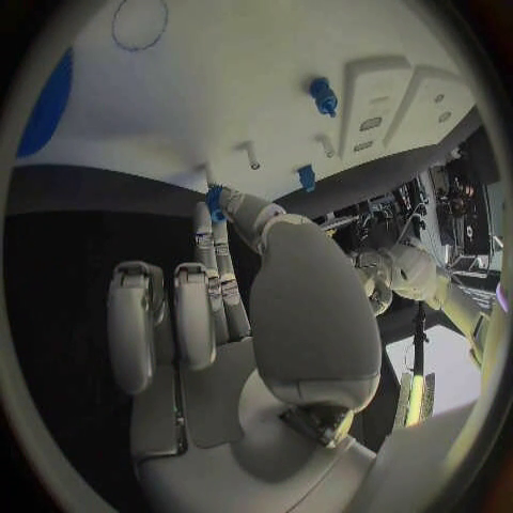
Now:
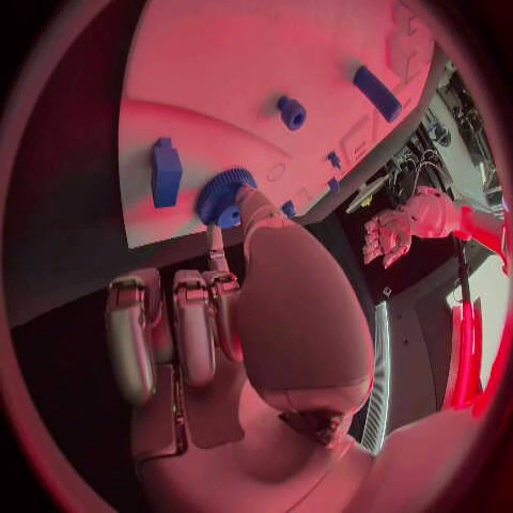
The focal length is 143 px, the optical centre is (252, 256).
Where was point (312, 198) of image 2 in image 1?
[268, 184]
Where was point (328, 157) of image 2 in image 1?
[313, 89]
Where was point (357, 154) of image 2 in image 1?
[360, 140]
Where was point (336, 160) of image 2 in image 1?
[328, 98]
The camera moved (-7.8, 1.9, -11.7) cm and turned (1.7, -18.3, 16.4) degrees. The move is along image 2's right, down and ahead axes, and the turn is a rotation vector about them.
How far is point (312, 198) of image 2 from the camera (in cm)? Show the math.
Same point in image 1: (268, 184)
Lens distortion: too large to triangulate
Depth by eye ≈ 29.8 cm
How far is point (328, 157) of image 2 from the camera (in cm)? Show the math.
Same point in image 1: (313, 89)
Lens distortion: too large to triangulate
Depth by eye ≈ 17.2 cm
